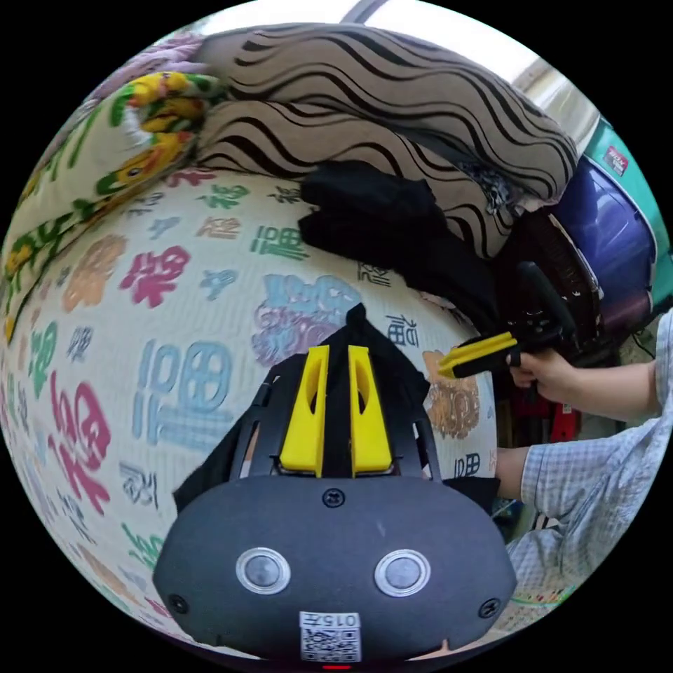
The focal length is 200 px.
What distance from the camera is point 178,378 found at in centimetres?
21.4

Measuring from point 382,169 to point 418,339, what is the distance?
1.551 ft

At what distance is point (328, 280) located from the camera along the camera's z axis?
354 mm

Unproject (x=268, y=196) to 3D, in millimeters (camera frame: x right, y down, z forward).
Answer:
(-180, -372, 396)

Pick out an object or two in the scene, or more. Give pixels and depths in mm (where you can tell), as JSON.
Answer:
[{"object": "white quilted bedspread", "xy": [175, 329], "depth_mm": 232}, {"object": "checked sleeve", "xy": [596, 463]}, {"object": "floral pillow", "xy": [147, 133]}]

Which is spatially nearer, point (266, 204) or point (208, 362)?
point (208, 362)

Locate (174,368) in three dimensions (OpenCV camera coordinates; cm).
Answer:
(-22.9, 3.5, 21.6)

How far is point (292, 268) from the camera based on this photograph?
338mm

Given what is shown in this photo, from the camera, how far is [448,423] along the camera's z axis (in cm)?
33.4

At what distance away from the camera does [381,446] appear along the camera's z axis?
0.066 meters

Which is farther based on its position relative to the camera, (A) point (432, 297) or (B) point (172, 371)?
(A) point (432, 297)

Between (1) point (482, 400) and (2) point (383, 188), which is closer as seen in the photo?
(2) point (383, 188)

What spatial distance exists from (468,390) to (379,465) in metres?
0.432

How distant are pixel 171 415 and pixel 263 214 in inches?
16.87

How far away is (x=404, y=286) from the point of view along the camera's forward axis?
1.385 feet

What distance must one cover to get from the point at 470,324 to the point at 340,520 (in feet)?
1.858

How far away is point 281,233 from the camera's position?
0.363 metres

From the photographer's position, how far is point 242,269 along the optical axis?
0.304 metres
